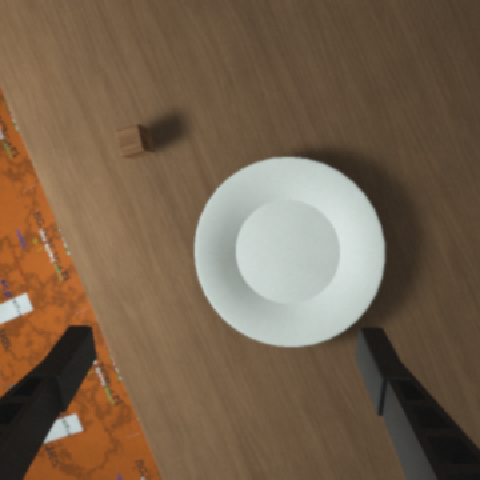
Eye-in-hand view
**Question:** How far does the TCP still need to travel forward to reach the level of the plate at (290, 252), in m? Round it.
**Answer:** 0.24 metres

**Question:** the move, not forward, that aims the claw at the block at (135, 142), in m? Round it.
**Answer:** left by 0.11 metres, up by 0.04 metres

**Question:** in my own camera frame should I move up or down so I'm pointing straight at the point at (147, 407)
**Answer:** down

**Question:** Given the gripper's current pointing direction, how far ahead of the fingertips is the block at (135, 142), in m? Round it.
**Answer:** 0.28 metres

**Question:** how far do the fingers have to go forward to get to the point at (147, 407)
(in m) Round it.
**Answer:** 0.23 metres

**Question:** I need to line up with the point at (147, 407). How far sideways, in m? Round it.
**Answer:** left by 0.11 metres

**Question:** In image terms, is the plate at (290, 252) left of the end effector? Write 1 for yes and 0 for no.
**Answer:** 0

